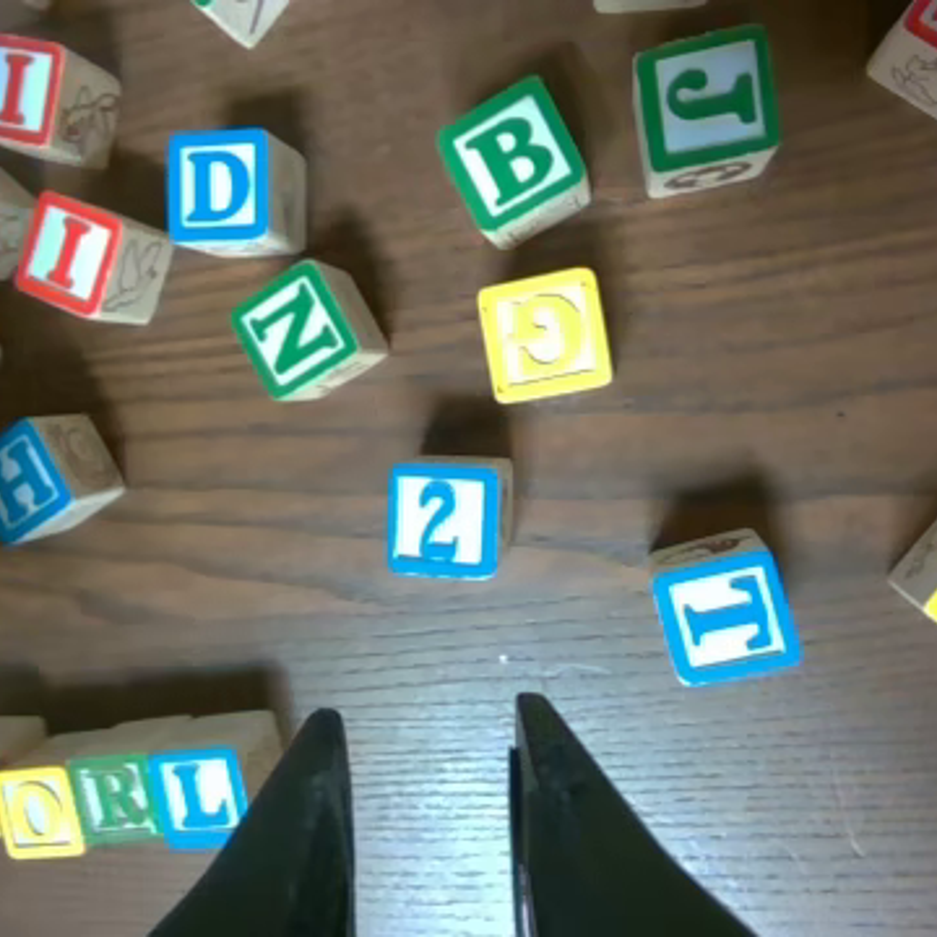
<question>Which side edge of the image is the green-lettered cube located at (706, 105) not nearer to than the yellow block located at (545, 313), right or left?</question>
<answer>left</answer>
<question>Scanning the image like a line of English text, which would you come to first, the green-lettered cube located at (706, 105) or the yellow block located at (545, 313)?</question>
<answer>the yellow block</answer>
